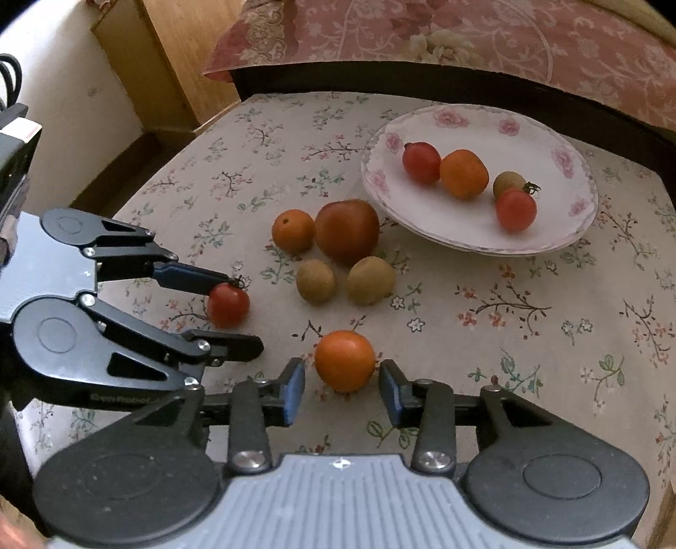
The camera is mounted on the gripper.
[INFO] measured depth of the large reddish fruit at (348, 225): 189mm.
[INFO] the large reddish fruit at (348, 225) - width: 40mm.
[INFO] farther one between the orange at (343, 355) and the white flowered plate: The white flowered plate.
